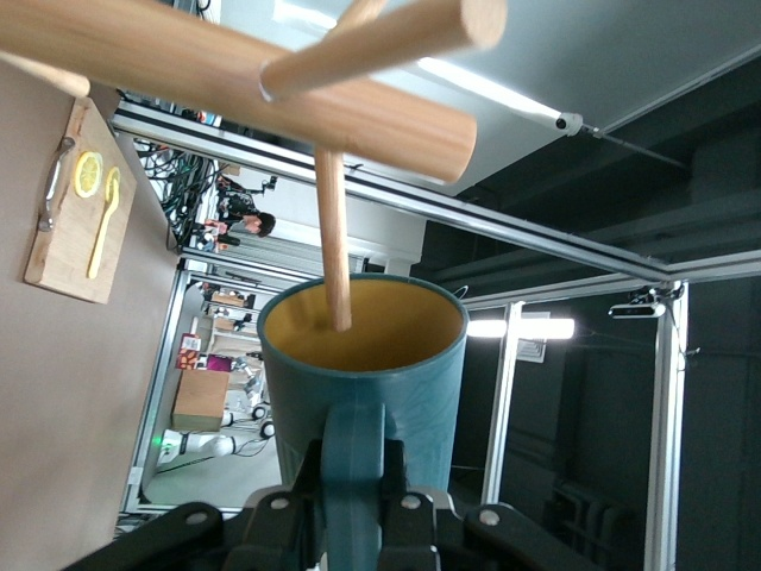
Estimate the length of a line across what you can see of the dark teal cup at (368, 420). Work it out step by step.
Actual size ≈ 6.6 cm
Edges: (276, 435), (456, 406)
Apparent size = √((456 - 276)² + (435 - 406)²) = 182 px
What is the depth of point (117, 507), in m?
1.67
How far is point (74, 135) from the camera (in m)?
0.56
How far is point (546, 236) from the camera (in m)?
0.93
